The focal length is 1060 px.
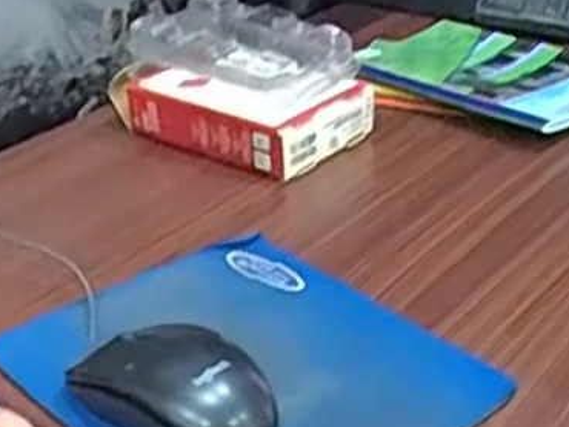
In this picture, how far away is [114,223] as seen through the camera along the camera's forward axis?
766 mm

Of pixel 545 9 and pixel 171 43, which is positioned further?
pixel 545 9

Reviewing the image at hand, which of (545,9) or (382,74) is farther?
(545,9)

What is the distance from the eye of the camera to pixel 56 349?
0.538m

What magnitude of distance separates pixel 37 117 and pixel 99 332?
0.326m

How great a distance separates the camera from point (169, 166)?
0.747 m

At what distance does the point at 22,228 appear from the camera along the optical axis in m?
0.777

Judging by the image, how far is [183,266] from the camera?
23.97 inches

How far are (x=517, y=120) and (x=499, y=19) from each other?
0.240m

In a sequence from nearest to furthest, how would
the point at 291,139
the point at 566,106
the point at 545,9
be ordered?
the point at 291,139
the point at 566,106
the point at 545,9

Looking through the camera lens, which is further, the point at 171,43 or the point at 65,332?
the point at 171,43

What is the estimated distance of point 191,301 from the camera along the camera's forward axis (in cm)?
57.3

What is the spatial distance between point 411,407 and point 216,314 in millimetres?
128

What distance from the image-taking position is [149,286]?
58.5cm

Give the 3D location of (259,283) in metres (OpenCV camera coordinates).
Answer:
(-0.014, 0.039, 0.594)

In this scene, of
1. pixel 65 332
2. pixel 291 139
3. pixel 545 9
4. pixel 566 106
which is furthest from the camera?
pixel 545 9

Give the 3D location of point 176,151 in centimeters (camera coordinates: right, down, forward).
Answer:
(-7.6, -4.3, 75.2)

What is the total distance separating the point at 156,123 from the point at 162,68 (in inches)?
1.55

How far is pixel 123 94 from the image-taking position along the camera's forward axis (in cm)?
78.0

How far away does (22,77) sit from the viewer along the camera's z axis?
2.646 feet

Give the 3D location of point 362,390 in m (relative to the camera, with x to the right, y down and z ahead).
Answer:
(0.036, 0.083, 0.492)

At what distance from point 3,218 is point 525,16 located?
1.623ft

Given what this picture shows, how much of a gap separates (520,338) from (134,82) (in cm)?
36.6
